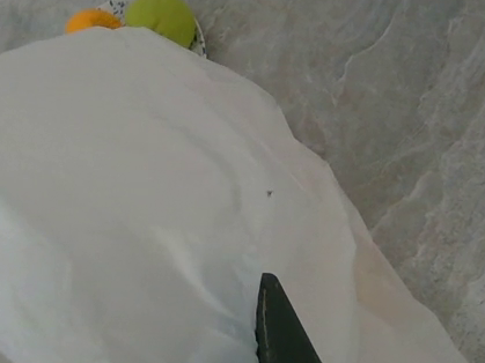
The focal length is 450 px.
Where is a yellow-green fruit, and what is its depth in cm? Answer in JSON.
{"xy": [162, 12], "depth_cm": 40.4}
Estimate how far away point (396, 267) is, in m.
0.304
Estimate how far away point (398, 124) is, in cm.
33.8
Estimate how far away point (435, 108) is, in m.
0.329
